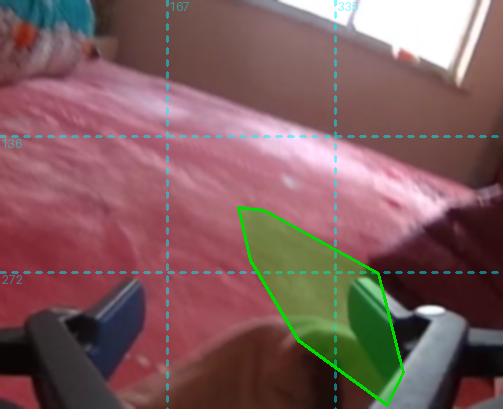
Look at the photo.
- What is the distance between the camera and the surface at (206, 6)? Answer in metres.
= 2.24
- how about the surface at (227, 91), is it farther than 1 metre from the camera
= yes
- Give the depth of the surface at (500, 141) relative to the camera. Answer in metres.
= 2.33
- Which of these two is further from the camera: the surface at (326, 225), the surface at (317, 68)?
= surface at (317, 68)
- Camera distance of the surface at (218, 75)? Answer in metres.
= 2.35
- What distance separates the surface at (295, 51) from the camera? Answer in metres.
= 2.31
